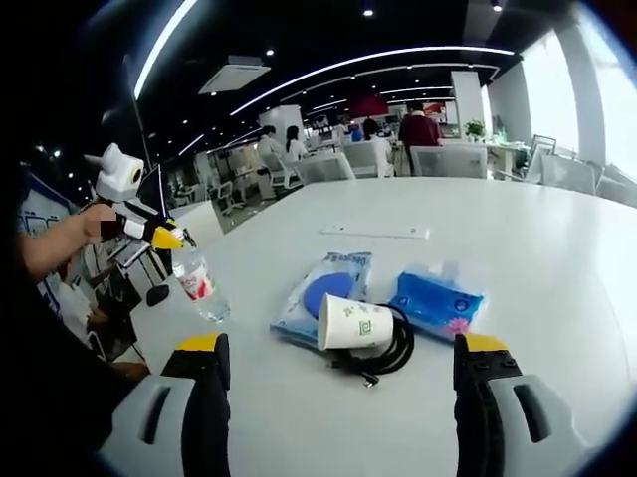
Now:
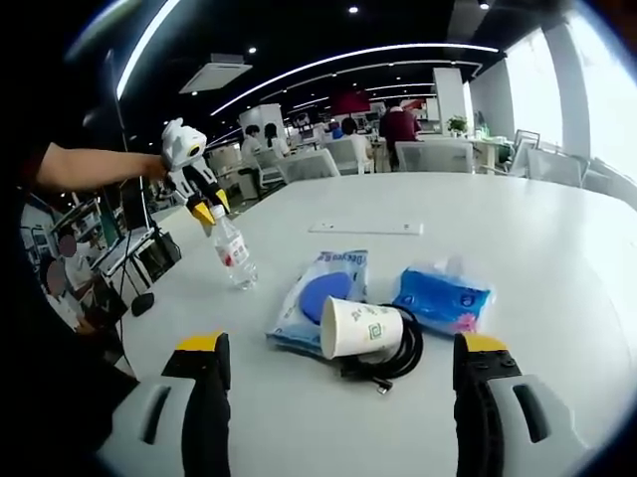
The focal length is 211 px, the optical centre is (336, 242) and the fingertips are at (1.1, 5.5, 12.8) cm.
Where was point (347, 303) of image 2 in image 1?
[343, 301]
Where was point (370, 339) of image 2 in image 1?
[360, 334]
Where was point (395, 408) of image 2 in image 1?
[388, 404]
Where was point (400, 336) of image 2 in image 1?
[391, 334]
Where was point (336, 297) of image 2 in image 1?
[335, 295]
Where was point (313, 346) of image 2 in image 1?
[311, 339]
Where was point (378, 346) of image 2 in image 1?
[368, 342]
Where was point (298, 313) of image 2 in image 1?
[301, 308]
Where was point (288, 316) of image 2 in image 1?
[291, 310]
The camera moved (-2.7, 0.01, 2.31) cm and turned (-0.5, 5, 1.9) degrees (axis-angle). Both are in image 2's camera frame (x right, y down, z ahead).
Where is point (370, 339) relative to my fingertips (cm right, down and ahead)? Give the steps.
In image 1: (360, 334)
Lens distortion: small
Corrected for the turn = (360, 334) rotated by (0.5, -5, -1.9) degrees = (344, 331)
Disparity in x = 344 − 370 = -26 px
Pixels from centre = 344 − 336 = 8 px
Depth = (focal length × move right − pixels from centre × move ahead) ÷ disparity = (211 × (-2.7) − 8 × 2.31) ÷ (-26) = (-569.7 − 18.48) ÷ (-26) = -588.18 ÷ (-26) = 22.6 cm
Right of the camera ≈ 4.1 cm
Down from the camera ≈ 11.4 cm
Offset = (right, down, depth) − fingertips = (4.1, 11.4, 22.6) − (1.1, 5.5, 12.8) = (3.0, 5.9, 9.8) cm
Between the fingers? no
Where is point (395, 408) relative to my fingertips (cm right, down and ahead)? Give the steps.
In image 1: (388, 404)
Lens distortion: too large to triangulate
Depth by eye ≈ 18.7 cm
Right of the camera ≈ 7.2 cm
Down from the camera ≈ 20.1 cm
Offset = (right, down, depth) − fingertips = (7.2, 20.1, 18.7) − (1.1, 5.5, 12.8) = (6.1, 14.6, 5.9) cm
Between the fingers? no
